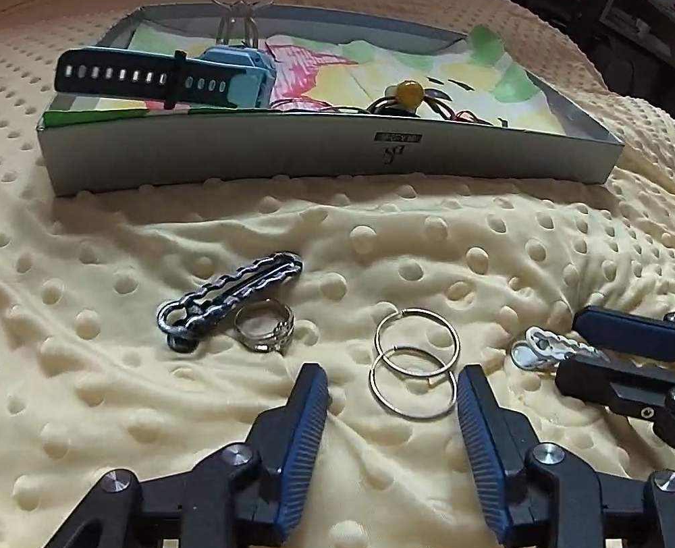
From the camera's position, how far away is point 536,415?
0.399 ft

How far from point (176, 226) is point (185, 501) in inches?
4.25

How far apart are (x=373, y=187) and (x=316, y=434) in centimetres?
11.8

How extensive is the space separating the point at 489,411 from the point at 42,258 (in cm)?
16.5

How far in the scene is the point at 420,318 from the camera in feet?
0.479

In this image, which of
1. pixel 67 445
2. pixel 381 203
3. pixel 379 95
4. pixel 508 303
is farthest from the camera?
pixel 379 95

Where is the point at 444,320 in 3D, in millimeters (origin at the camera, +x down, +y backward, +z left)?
(17, -145, -38)

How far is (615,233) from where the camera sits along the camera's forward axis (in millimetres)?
201

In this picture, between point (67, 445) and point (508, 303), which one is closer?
point (67, 445)

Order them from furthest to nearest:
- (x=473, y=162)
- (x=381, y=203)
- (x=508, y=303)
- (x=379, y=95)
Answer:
(x=379, y=95), (x=473, y=162), (x=381, y=203), (x=508, y=303)

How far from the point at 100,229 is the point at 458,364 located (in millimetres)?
145

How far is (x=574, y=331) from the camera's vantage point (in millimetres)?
156

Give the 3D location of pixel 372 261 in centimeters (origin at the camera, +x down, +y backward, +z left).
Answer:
(-0.5, -15.7, -1.3)

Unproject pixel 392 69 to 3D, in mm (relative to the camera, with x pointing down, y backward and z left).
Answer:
(-172, -319, -42)

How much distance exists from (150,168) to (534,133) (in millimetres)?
193

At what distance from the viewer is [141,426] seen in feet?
0.341

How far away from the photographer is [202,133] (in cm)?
15.8

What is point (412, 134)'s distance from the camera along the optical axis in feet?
0.603

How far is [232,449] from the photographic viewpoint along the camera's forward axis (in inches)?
3.30

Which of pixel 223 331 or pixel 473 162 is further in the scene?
pixel 473 162

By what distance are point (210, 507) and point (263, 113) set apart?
5.60 inches

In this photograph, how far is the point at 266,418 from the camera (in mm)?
98

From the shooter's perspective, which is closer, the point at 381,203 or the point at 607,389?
the point at 607,389
